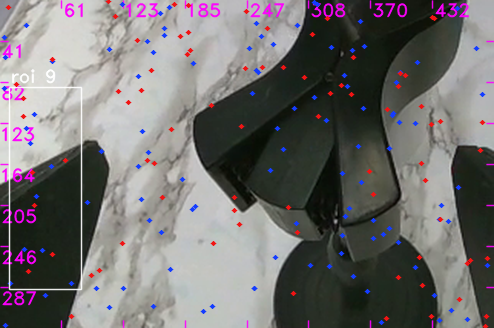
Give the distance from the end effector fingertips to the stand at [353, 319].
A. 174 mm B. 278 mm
B
